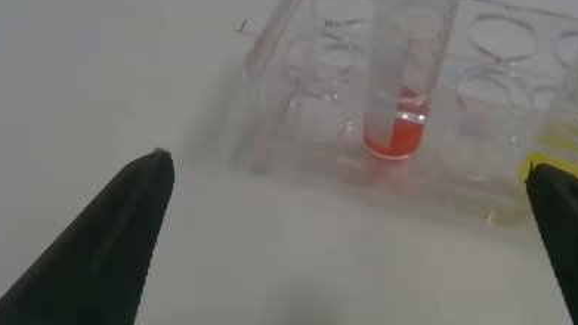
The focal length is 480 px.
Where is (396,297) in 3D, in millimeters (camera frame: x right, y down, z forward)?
(49, 62, 213)

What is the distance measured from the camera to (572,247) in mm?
96

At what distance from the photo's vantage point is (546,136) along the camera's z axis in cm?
19.7

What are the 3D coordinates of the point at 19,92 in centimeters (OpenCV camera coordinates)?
(-16.5, -4.3, 30.4)

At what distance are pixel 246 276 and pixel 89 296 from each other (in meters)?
0.15

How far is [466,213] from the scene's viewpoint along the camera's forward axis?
23.6 cm

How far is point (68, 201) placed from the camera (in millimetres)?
255

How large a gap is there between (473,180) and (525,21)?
0.15m

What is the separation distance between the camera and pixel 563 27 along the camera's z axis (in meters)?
0.32

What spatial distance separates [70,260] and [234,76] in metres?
0.23

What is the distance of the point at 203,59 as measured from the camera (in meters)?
0.31

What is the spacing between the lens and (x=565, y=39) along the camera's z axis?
1.012ft

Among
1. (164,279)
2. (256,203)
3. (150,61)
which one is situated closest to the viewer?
(164,279)

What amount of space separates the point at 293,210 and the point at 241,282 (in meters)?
0.04

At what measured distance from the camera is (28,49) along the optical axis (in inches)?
12.92

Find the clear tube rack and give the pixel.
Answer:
(328, 145)

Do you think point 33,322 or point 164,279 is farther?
point 164,279

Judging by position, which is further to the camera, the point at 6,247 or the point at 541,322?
the point at 6,247
